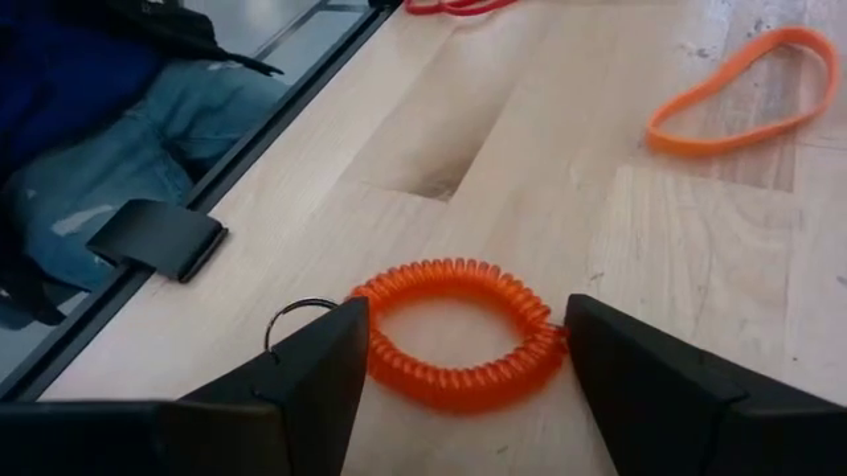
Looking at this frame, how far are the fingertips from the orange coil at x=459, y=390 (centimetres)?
2.2 centimetres
